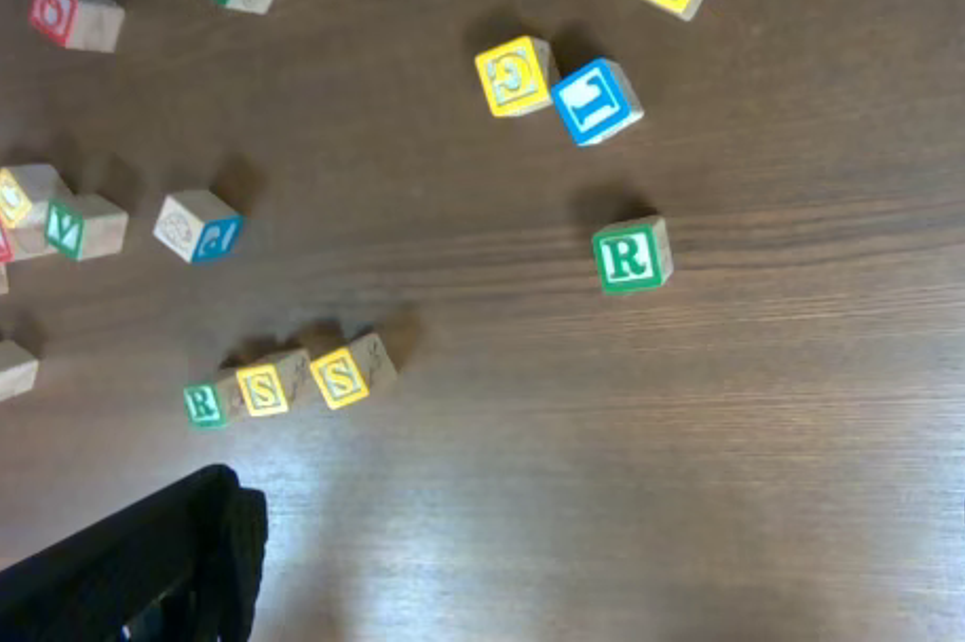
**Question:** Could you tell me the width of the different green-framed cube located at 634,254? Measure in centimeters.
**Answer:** I'd put it at 3.5 centimeters.

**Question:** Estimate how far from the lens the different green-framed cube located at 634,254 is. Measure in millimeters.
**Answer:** The depth is 329 millimeters.

